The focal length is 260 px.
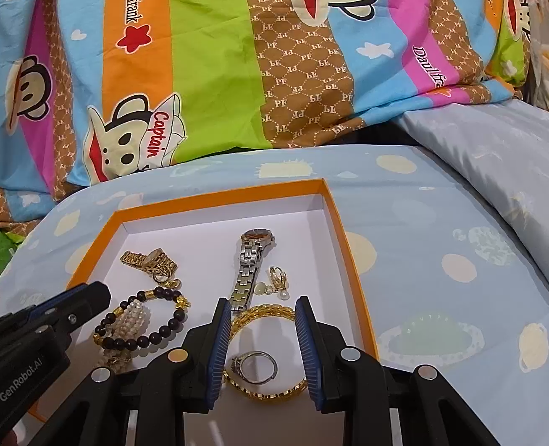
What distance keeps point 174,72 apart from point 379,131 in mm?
353

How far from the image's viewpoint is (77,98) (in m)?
0.372

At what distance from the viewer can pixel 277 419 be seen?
0.335 ft

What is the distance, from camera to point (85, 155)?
386mm

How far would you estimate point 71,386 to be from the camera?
0.370 feet

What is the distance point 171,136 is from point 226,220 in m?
0.240

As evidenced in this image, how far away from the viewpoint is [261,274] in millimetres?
182

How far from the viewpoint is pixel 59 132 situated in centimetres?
42.6

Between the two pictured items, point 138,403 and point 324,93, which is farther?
point 324,93

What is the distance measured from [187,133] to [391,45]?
1.284 feet

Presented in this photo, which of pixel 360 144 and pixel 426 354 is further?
pixel 360 144

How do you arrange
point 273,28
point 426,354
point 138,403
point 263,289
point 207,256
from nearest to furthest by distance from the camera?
point 138,403 < point 426,354 < point 263,289 < point 207,256 < point 273,28

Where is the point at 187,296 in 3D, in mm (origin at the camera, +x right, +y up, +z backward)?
(-61, -52, -172)

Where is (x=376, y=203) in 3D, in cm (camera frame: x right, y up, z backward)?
(9.5, 1.9, -22.9)

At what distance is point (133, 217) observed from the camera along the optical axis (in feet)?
0.767

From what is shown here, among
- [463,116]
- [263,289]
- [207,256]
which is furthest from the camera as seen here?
[463,116]

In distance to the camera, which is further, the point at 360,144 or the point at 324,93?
the point at 360,144

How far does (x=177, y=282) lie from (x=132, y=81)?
0.388 metres

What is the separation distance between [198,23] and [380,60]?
326 mm

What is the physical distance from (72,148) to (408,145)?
2.087 feet

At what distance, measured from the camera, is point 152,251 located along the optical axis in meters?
0.202

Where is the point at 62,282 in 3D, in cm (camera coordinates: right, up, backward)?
(-22.0, -5.7, -19.9)

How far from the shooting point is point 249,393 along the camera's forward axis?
0.370 ft
